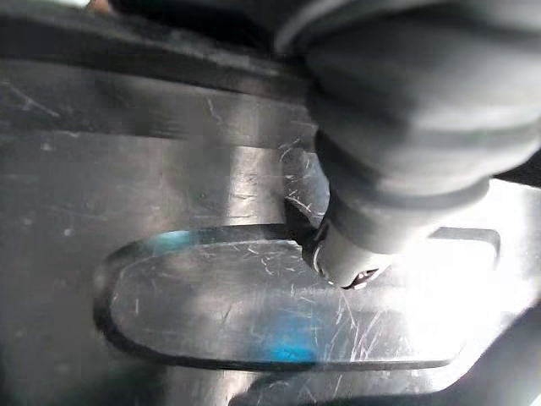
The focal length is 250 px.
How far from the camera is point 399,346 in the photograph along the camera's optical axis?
0.425ft

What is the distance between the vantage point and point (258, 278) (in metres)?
0.106

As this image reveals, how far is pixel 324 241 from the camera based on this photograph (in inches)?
3.23

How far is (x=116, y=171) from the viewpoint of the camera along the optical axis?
8.4 centimetres

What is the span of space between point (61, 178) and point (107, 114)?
0.027 metres

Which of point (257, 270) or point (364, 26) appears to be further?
point (257, 270)

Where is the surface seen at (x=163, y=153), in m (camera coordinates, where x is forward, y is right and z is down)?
(0.085, -0.038, -0.019)

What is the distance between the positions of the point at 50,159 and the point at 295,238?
8.7 cm

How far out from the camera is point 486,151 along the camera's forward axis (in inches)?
1.69

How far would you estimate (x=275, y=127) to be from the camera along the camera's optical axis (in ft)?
0.280

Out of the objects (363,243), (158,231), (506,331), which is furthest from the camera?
(506,331)

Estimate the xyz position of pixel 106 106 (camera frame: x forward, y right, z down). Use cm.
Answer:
(7.4, -5.0, -3.1)

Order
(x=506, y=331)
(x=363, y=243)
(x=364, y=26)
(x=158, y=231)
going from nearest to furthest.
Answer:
1. (x=364, y=26)
2. (x=363, y=243)
3. (x=158, y=231)
4. (x=506, y=331)

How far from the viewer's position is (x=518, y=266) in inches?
5.03

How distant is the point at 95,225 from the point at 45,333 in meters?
0.045

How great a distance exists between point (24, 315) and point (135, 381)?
0.153ft

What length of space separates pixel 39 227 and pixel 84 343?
0.046 metres

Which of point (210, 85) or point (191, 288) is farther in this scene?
point (191, 288)

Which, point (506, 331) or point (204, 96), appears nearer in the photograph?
point (204, 96)

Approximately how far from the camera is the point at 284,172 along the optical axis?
0.313 feet

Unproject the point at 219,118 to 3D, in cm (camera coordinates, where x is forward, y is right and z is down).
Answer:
(8.1, -1.8, -2.9)

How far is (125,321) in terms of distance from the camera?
0.319ft

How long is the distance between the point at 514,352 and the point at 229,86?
0.256 m
